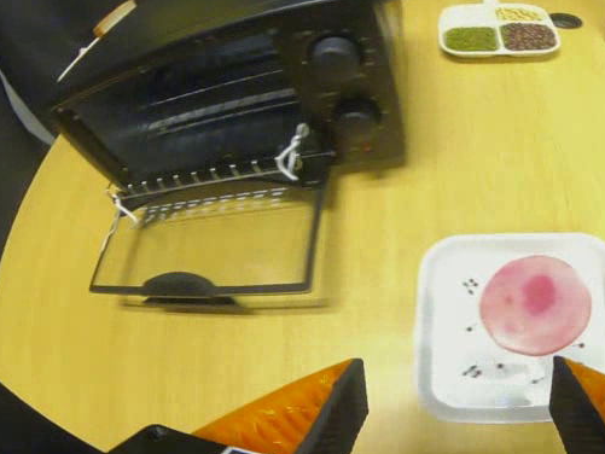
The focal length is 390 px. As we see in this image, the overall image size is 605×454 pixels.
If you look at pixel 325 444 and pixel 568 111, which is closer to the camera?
pixel 325 444

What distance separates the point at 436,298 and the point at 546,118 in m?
0.23

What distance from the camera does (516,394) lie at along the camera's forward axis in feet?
0.67

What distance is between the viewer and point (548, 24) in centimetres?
37.4

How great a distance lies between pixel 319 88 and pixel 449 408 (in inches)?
10.99

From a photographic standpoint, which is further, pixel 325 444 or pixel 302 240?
pixel 302 240

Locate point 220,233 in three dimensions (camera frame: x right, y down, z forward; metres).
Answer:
(-0.085, 0.008, 0.387)

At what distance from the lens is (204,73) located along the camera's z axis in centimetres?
47.4

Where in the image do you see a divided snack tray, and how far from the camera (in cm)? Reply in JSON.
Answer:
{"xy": [498, 28], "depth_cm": 40.1}

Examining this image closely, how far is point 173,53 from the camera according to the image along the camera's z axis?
10.49 inches

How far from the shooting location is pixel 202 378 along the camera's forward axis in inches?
12.13

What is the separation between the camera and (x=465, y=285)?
26.1 cm

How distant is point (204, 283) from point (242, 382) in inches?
3.79

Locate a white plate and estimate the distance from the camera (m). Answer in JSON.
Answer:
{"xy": [448, 370], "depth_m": 0.235}

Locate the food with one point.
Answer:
(535,304)

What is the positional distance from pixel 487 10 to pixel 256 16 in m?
0.41

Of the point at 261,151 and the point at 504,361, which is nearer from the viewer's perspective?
the point at 504,361

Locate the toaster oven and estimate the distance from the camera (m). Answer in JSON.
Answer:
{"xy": [251, 81], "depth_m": 0.439}

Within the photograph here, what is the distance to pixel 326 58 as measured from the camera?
243 mm

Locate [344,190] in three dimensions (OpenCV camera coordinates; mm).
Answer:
(39, -39, 357)

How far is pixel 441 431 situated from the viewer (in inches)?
8.41
